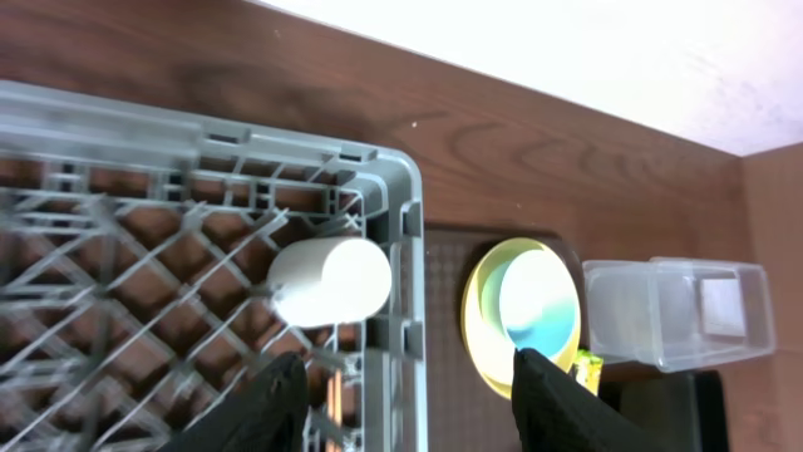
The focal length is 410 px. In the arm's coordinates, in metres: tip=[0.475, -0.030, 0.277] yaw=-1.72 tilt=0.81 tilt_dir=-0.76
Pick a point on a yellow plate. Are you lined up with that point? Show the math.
Yellow plate: at (492, 350)
Where the gripper would land if lowered vertically: (228, 321)
Error right in the picture ≈ 0.280 m
Error up in the picture ≈ -0.037 m
Picture right, in the arm's axes = (cos(yaw), sin(yaw)) = (cos(-1.72), sin(-1.72)) = (-0.149, -0.989)
Picture up, in the arm's axes = (-sin(yaw), cos(yaw)) = (0.989, -0.149)
Move = error right × picture right + error up × picture up = 0.280 × (-0.149, -0.989) + (-0.037) × (0.989, -0.149) = (-0.078, -0.271) m
Target = tip + move = (0.475, -0.030) + (-0.078, -0.271) = (0.397, -0.301) m
Length of the move = √((-0.078)² + (-0.271)²) = 0.282 m
Lined up (within 0.02 m)? 0.282 ≥ 0.02, so no
